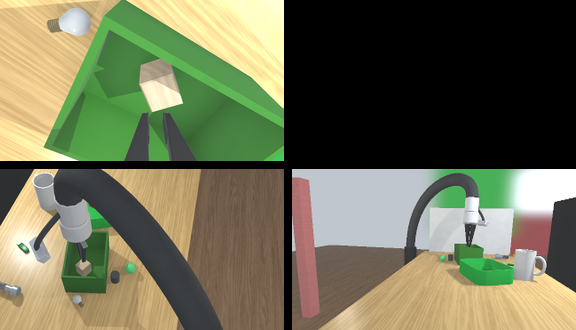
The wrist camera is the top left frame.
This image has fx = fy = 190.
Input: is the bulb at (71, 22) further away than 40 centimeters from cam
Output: No.
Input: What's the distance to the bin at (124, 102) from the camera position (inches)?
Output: 9.0 inches.
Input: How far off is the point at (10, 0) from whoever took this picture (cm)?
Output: 17.9 centimeters.
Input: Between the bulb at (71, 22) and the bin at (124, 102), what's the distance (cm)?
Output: 10.7 centimeters.
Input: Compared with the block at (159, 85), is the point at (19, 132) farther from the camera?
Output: Yes.
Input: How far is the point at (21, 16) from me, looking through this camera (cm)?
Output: 18.5 centimeters.
